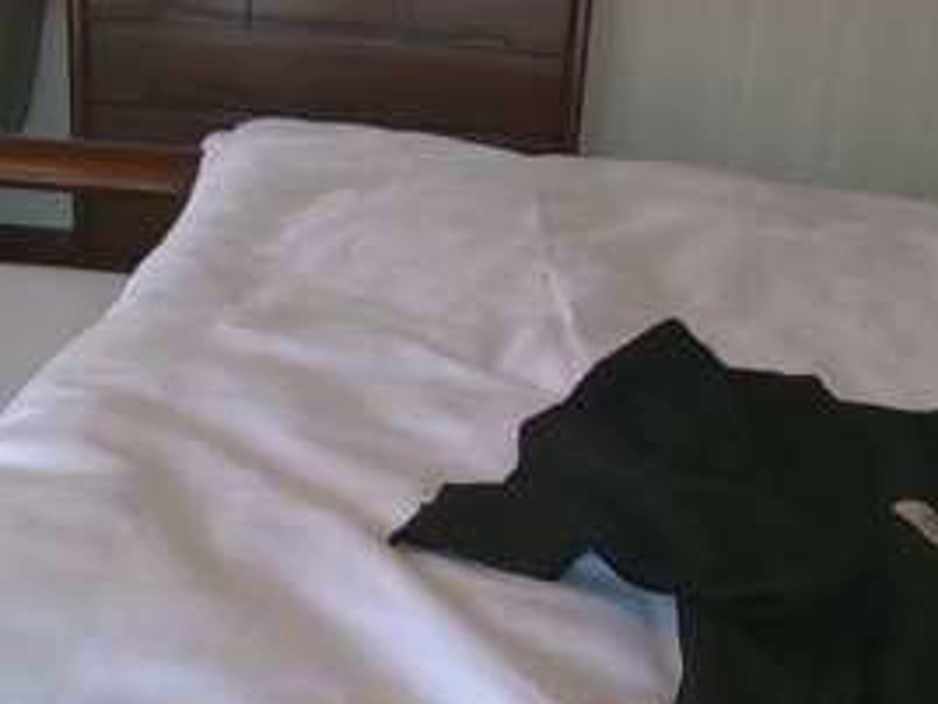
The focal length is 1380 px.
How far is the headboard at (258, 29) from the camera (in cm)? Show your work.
Physical span ≈ 111.5 cm
Endpoints: (71, 24), (585, 40)
Span in the image = √((585 − 71)² + (40 − 24)²) = 514 px
Depth = focal length × physical span / span in the image = 1380 × 111.5 / 514 = 299.4 cm
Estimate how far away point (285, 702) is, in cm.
41.8
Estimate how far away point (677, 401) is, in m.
0.673
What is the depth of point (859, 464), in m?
0.676
